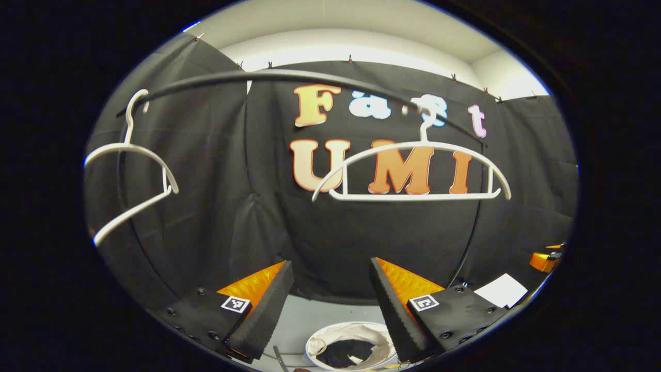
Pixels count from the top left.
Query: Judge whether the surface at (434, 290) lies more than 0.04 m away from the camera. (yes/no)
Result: yes
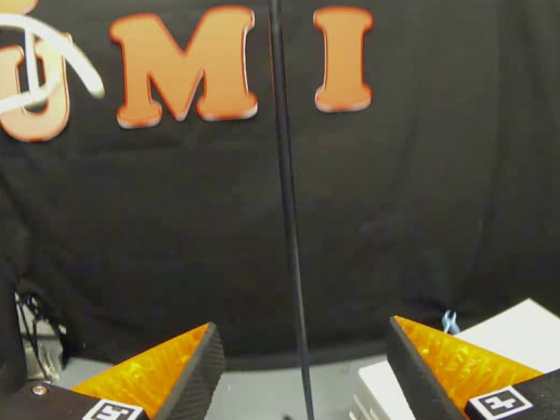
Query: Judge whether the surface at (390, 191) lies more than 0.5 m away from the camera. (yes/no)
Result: yes
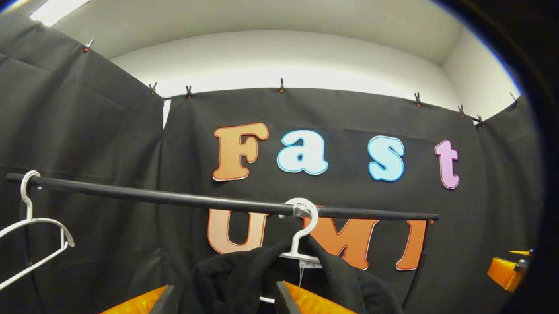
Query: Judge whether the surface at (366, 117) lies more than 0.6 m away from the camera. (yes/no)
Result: yes
